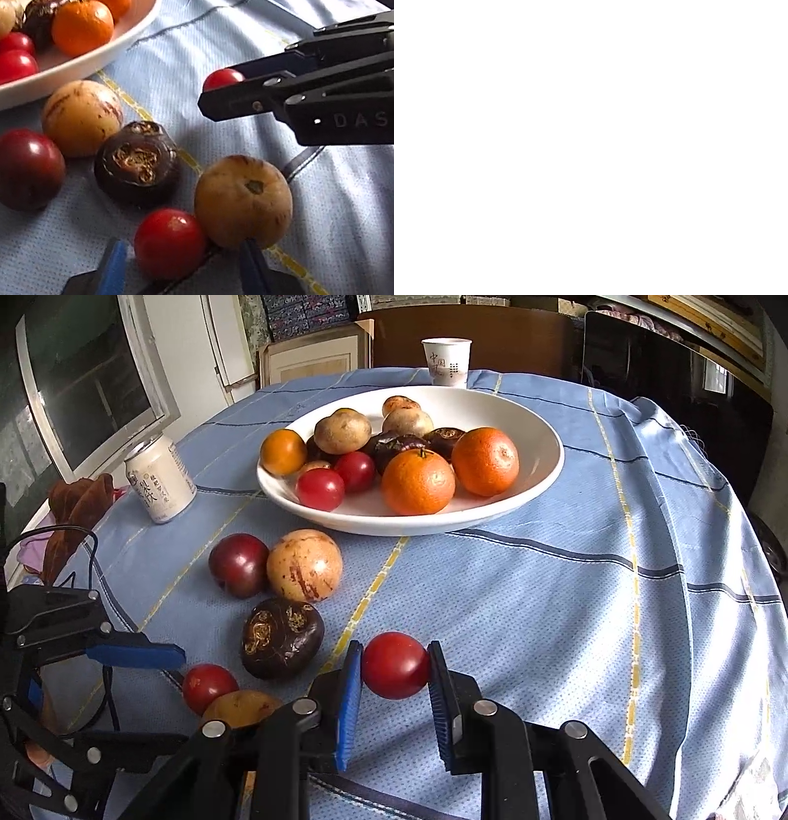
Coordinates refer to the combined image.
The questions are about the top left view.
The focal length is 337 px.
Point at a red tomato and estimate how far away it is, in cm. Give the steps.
Location: (168, 242)
Opposite edges: (136, 261), (201, 228)
Size in the image = √((201 − 136)² + (261 − 228)²) = 73 px
Physical size ≈ 3.0 cm
Depth = focal length × physical size / size in the image = 337 × 3.0 / 73 = 13.8 cm
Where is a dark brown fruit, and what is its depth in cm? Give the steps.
Location: (138, 163)
Opposite edges: (115, 135), (166, 202)
Size in the image = √((166 − 115)² + (202 − 135)²) = 84 px
Physical size ≈ 4.1 cm
Depth = focal length × physical size / size in the image = 337 × 4.1 / 84 = 16.4 cm
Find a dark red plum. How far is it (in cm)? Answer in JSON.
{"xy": [25, 168], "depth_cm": 13.8}
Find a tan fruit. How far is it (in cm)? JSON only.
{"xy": [82, 118], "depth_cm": 16.2}
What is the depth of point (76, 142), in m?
0.165
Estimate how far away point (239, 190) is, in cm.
13.6
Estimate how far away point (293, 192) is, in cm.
17.2
